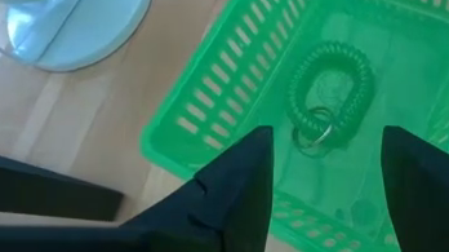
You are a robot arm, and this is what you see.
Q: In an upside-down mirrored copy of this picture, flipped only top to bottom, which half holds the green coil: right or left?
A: Right.
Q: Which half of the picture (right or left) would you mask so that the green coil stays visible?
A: Left.
